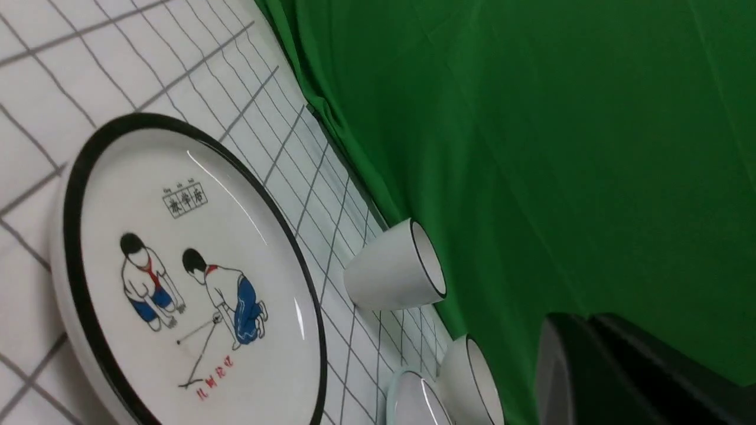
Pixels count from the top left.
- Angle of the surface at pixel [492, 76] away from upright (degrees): 4
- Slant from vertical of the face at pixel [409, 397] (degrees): 71
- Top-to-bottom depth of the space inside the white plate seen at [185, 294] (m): 0.018
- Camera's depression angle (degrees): 14
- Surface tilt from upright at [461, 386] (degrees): 23
